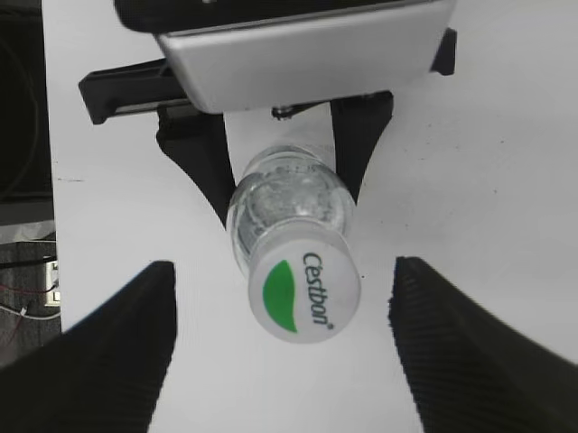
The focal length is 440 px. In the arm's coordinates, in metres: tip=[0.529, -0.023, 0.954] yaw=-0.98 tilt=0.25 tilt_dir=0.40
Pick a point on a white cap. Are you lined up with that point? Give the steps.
White cap: at (304, 290)
Where the gripper would land: (287, 292)
Error right in the image ≈ 0.004 m
Error up in the image ≈ 0.001 m
Image right, in the arm's axes = (cos(yaw), sin(yaw)) = (cos(-0.98), sin(-0.98)) = (0.557, -0.830)
Image up, in the arm's axes = (-sin(yaw), cos(yaw)) = (0.830, 0.557)
Move = error right × image right + error up × image up = 0.004 × (0.557, -0.830) + 0.001 × (0.830, 0.557) = (0.003, -0.003) m
New position = tip + move = (0.529, -0.023) + (0.003, -0.003) = (0.532, -0.026) m
Distance to move = √(0.003² + (-0.003)²) = 0.004 m
Lined up (within 0.02 m)? 0.004 < 0.02, so yes
